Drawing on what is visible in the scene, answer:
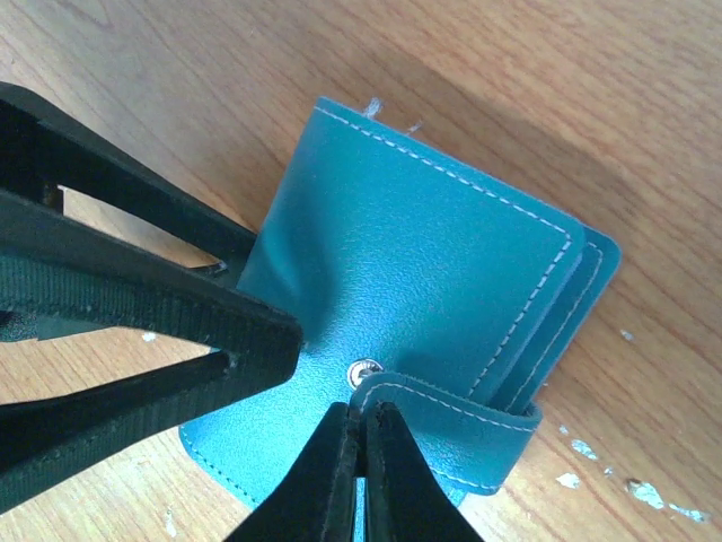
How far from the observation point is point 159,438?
160mm

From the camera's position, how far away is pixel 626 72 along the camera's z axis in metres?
0.096

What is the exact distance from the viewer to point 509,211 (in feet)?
0.295

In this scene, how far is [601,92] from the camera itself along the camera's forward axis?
98 millimetres

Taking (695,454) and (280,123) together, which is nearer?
(695,454)

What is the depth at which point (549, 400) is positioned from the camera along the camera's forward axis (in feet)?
0.353

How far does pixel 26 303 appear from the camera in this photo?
0.063m

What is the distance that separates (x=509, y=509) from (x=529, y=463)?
0.014 meters

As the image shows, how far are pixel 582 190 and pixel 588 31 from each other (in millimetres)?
36

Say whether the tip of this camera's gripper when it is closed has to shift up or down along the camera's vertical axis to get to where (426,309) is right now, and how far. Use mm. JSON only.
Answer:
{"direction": "up", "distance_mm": 24}

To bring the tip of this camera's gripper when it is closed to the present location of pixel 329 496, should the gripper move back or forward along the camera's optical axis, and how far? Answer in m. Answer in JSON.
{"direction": "back", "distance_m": 0.039}

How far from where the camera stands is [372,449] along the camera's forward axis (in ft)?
0.230

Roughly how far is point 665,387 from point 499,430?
0.129 ft

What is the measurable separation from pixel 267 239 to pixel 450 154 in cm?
5.1

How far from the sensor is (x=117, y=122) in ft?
0.509

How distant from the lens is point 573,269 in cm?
9.0

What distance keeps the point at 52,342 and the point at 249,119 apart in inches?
5.02

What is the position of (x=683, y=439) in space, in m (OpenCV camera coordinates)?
(0.072, 0.038, 0.098)

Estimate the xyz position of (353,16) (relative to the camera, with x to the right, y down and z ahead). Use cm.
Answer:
(-0.2, -6.9, 11.9)

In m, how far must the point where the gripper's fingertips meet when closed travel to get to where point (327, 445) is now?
0.027

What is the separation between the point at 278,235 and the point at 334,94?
0.045 metres

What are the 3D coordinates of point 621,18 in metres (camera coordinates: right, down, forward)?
(0.057, -0.055, 0.096)

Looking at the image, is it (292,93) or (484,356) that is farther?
(292,93)

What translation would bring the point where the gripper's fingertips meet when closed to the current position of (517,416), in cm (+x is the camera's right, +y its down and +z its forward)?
(3.3, 0.0, 0.1)

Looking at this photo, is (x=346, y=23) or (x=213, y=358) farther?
(x=346, y=23)
